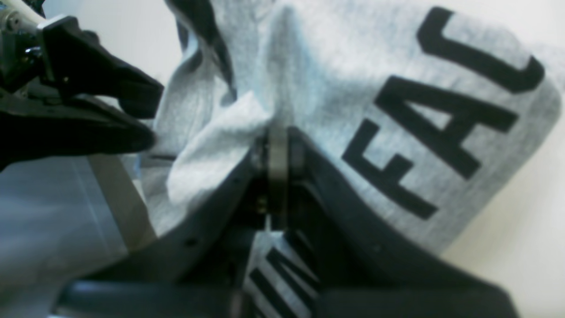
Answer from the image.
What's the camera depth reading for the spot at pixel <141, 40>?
27.1 cm

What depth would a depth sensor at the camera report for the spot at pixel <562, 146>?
10.0 cm

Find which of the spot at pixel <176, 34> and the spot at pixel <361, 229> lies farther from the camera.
the spot at pixel <176, 34>

